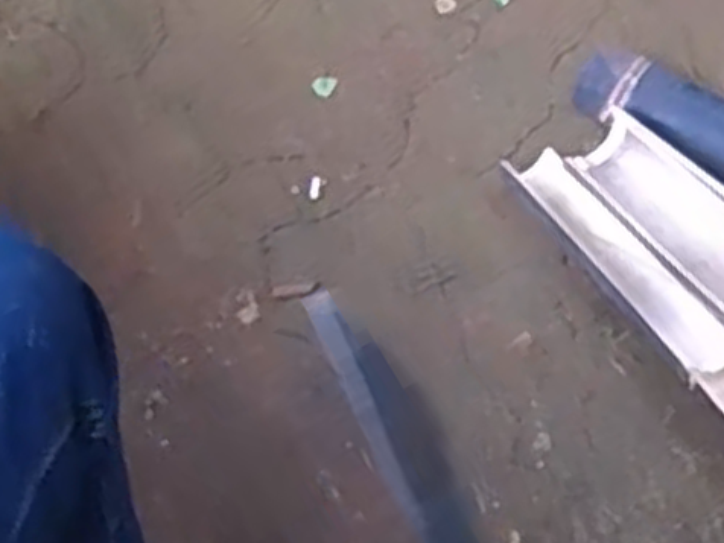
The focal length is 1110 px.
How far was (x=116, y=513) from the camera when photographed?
59.1cm

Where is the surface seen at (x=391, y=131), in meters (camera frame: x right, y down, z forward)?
(0.040, -0.174, 1.408)

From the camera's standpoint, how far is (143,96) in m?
1.462

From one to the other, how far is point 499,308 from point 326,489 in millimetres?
291

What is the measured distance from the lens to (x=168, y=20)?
153.4 cm

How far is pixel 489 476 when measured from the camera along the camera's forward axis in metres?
1.147

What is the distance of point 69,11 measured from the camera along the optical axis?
1517mm

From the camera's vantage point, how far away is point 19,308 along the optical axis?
1.561 ft

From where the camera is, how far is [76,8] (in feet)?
4.998

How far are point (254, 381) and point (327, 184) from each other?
274 millimetres

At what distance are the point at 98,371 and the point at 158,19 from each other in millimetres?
1086

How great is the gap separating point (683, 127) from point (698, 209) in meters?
0.164

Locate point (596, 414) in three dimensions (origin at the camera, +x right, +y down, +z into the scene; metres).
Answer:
(0.255, 0.155, 1.178)

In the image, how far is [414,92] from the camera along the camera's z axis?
4.753 feet

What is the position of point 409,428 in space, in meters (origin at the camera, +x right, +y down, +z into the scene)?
(0.017, 0.055, 0.384)

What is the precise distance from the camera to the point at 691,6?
4.757 feet

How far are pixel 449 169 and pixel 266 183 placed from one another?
0.732ft
